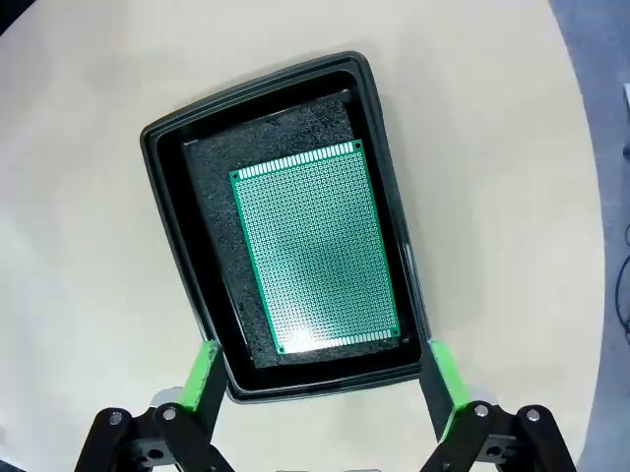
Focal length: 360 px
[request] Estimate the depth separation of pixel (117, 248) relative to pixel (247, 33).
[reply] 5.0 cm
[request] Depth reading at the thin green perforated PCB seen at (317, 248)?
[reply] 20.9 cm
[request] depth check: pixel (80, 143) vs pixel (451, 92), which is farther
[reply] Pixel (80, 143)
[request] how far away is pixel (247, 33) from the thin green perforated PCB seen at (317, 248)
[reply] 14.2 cm
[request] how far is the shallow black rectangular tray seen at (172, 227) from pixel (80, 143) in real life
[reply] 12.4 cm
